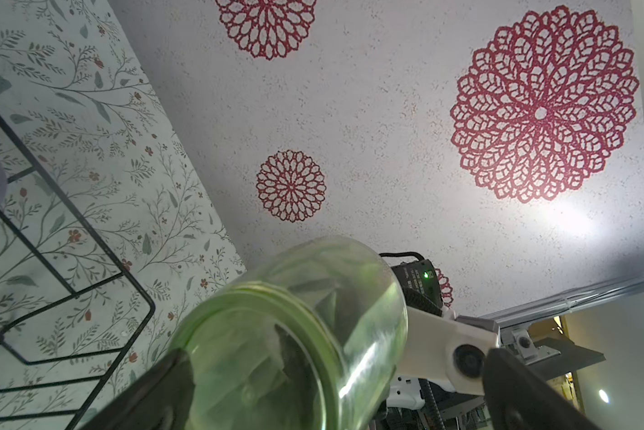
(1) I need the distance from the fingertips to the rack at (0, 337). Use cm.
Solution: About 37.7 centimeters
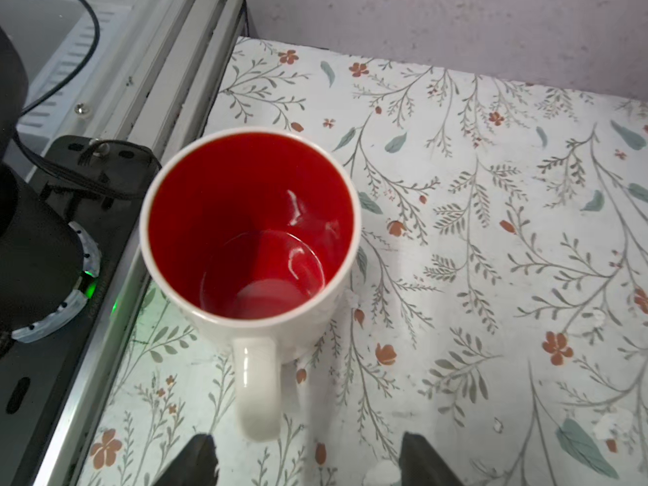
(2) I need the distance from the fingertips to the mug at (251, 208). Use cm.
Solution: About 12.4 centimeters
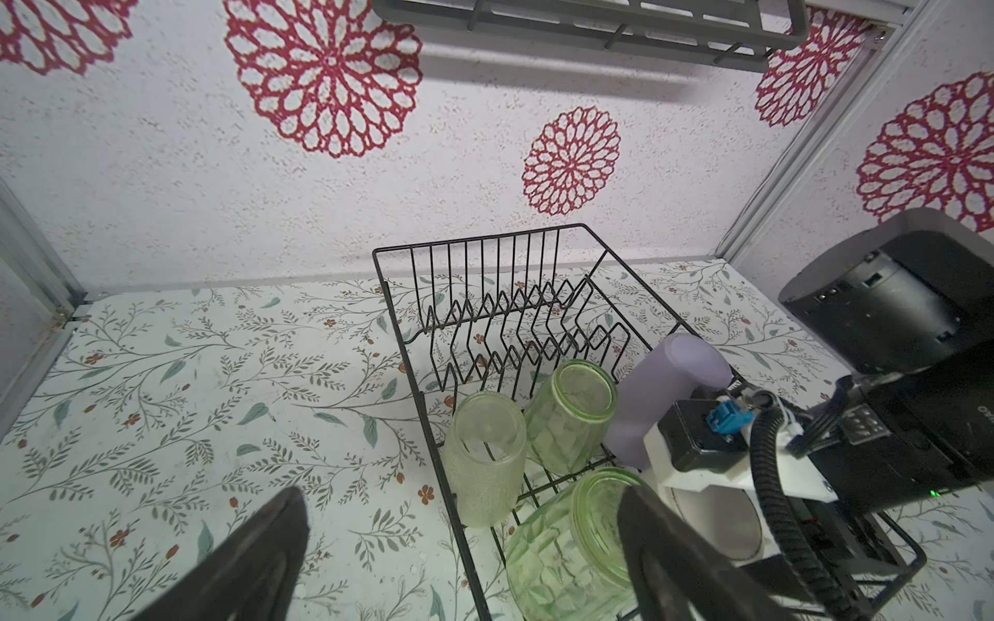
(3) I need the distance from the fingertips to the dish rack at (481, 330). Use cm.
Solution: About 42.8 centimeters
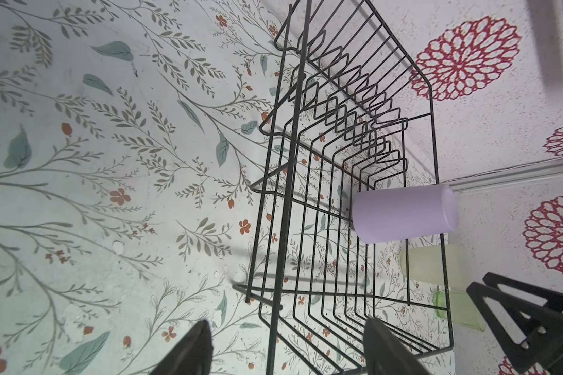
(4) I need the distance from the fingertips to the frosted tumbler at (395, 214). Use cm.
Solution: About 29.5 centimeters
